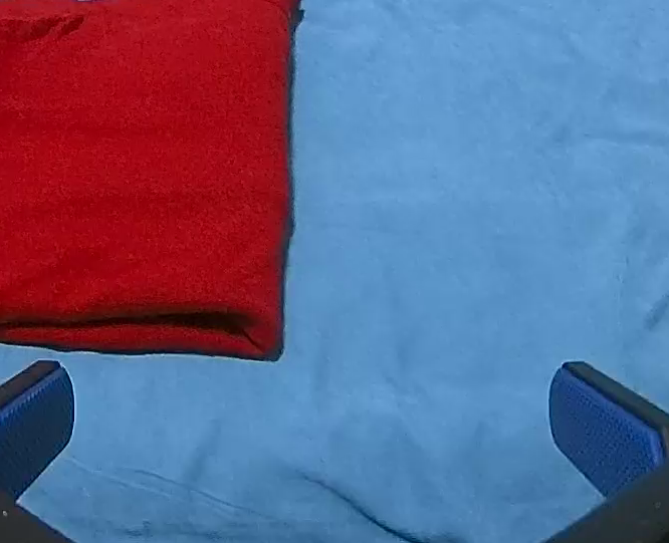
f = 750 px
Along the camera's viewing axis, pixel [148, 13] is 0.436 m out.
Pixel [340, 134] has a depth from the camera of 0.411 m.
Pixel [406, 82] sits 0.440 m from the camera.
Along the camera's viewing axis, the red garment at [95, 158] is 0.369 m out.
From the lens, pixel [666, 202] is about 0.388 m away.
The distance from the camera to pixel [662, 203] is 0.387 m.
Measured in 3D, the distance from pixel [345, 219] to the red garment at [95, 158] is 0.132 m.
